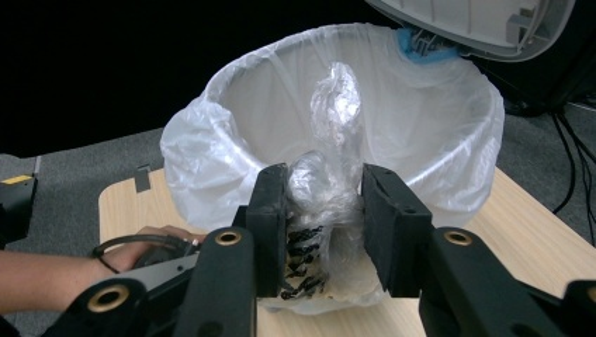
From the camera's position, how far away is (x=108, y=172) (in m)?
1.293

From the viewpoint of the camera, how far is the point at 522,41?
7.28 inches

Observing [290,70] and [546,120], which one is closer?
[290,70]

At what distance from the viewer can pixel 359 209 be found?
0.335 feet

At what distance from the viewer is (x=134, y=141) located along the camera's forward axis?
140.9 cm

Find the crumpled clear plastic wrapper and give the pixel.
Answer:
(324,190)

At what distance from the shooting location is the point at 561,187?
1.259 meters

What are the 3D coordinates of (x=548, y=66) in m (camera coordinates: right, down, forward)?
(1.131, -0.457, 1.364)

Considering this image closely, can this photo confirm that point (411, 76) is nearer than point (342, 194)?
No

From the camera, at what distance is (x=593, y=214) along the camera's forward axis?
1.172 meters

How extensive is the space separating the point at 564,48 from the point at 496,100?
4.992 feet

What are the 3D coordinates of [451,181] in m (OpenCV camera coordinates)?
(0.097, 0.009, 0.191)

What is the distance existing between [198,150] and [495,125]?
21.0cm

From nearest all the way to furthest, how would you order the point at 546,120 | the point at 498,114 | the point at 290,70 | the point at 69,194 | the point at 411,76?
1. the point at 498,114
2. the point at 411,76
3. the point at 290,70
4. the point at 69,194
5. the point at 546,120

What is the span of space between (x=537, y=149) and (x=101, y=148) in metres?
2.000

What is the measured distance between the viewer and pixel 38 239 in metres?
1.091

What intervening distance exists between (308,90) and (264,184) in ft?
0.843

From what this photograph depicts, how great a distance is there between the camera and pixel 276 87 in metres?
0.302
